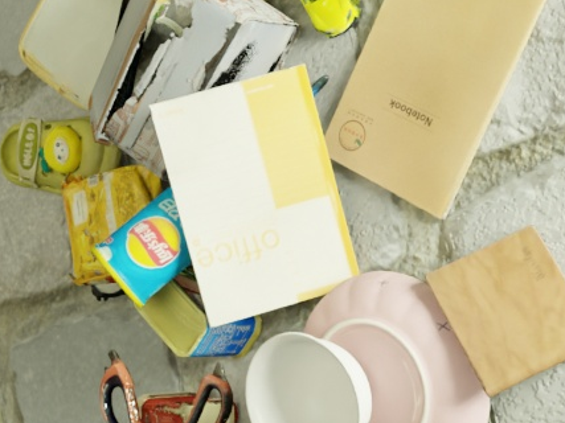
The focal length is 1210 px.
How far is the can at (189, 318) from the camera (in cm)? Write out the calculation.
Edges: (152, 296), (244, 354)
Actual size ≈ 10.5 cm
Size in pixels = √((244 - 152)² + (354 - 296)²) = 109 px
Distance = focal length · actual size / size in pixels = 1210 · 10.5 / 109 = 116.6 cm
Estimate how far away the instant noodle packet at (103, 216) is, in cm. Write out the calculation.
Edges: (112, 169), (112, 282)
Actual size ≈ 11.5 cm
Size in pixels = 282 - 169 = 113 px
Distance = focal length · actual size / size in pixels = 1210 · 11.5 / 113 = 123.1 cm
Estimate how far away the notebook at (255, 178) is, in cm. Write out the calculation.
Edges: (225, 84), (285, 307)
Actual size ≈ 20.6 cm
Size in pixels = √((285 - 225)² + (307 - 84)²) = 231 px
Distance = focal length · actual size / size in pixels = 1210 · 20.6 / 231 = 107.9 cm
